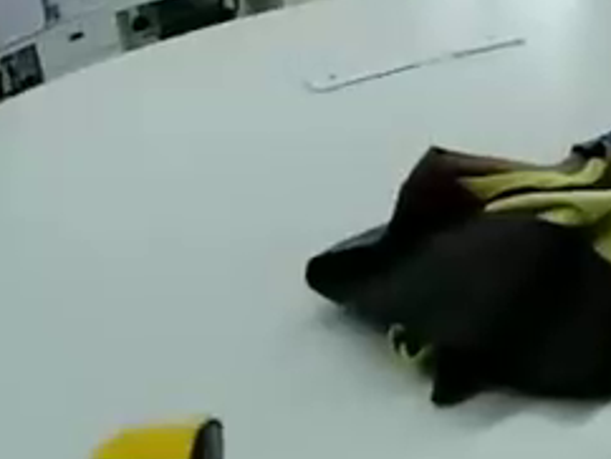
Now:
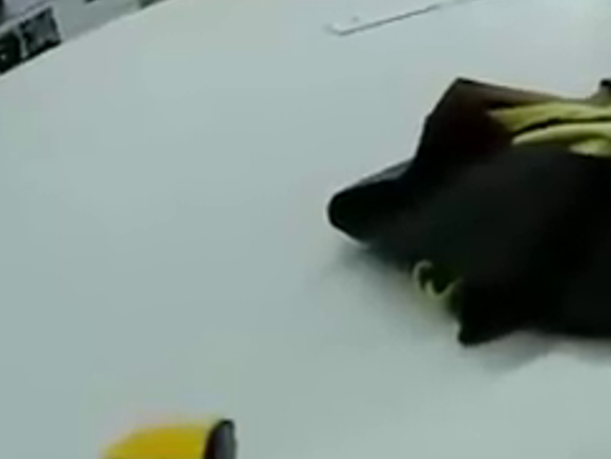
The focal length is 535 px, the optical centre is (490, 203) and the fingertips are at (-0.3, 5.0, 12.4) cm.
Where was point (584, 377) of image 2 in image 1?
[553, 435]
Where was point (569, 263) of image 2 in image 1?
[538, 327]
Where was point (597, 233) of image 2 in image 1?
[564, 298]
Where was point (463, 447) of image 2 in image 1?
out of view
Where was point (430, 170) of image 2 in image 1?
[404, 237]
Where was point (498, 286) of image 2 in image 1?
[470, 349]
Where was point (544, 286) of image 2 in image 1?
[513, 349]
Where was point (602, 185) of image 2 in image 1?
[569, 252]
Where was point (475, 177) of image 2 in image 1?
[447, 245]
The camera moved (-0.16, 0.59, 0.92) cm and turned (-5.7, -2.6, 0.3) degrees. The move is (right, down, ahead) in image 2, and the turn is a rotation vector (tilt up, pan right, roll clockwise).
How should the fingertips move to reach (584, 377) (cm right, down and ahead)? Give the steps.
Same point in image 1: (553, 435)
Lens distortion: too large to triangulate
Estimated depth ≈ 20.5 cm
Right of the camera ≈ 3.8 cm
Down from the camera ≈ 7.0 cm
Offset = (right, down, depth) - fingertips = (3.8, 7.0, 20.5) - (-0.3, 5.0, 12.4) = (4.1, 2.0, 8.1) cm
Is that point where the fingertips would close? no
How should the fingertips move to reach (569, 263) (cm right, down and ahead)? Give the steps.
Same point in image 1: (538, 327)
Lens distortion: small
With the camera's turn undone = (538, 327) rotated by (5.7, 2.6, -0.3) degrees = (562, 272)
Disparity in y = 272 - 263 = 9 px, too small to triangulate
Estimated depth ≈ 22.4 cm
Right of the camera = (x - centre x) * depth / focal length = (569 - 490) * 22.4 / 535 = 3.3 cm
Down from the camera = (y - centre y) * depth / focal length = (263 - 203) * 22.4 / 535 = 2.5 cm
Offset = (right, down, depth) - fingertips = (3.3, 2.5, 22.4) - (-0.3, 5.0, 12.4) = (3.6, -2.5, 10.0) cm
Is that point where the fingertips would close? no
